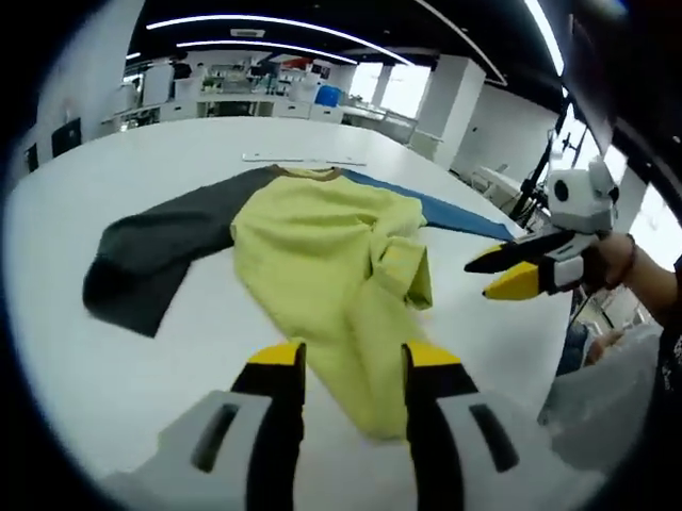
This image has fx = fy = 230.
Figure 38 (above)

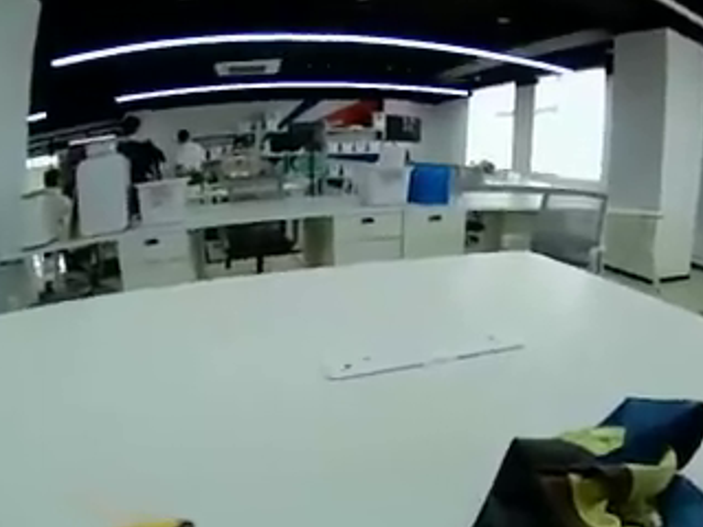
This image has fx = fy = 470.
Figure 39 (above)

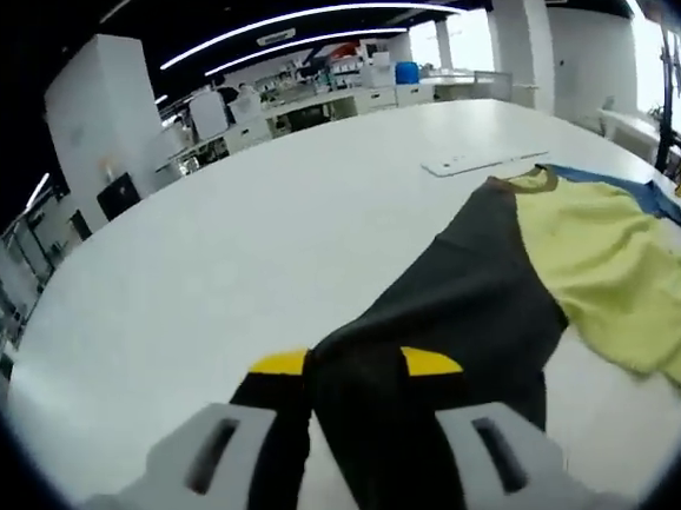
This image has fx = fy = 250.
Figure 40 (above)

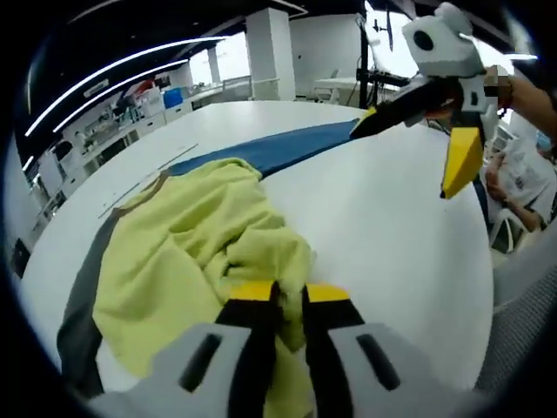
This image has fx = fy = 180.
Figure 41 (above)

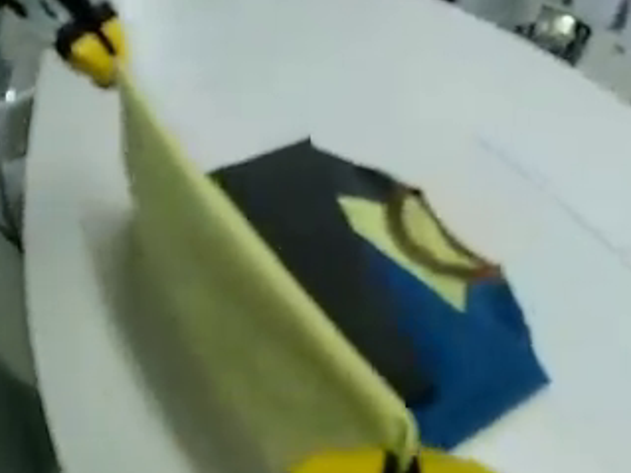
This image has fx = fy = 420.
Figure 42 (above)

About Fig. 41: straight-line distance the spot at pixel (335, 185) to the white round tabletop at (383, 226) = 0.081 metres.
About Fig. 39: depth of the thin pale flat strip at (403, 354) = 0.638 metres.
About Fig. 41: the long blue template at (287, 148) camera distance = 0.305 metres.
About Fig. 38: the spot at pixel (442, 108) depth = 3.437 metres.
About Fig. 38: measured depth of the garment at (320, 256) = 0.231 metres.
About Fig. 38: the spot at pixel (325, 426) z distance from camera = 0.111 metres.
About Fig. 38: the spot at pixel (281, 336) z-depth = 0.155 metres.
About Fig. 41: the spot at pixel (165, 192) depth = 0.239 metres.
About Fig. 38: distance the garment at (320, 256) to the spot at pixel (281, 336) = 0.098 metres.
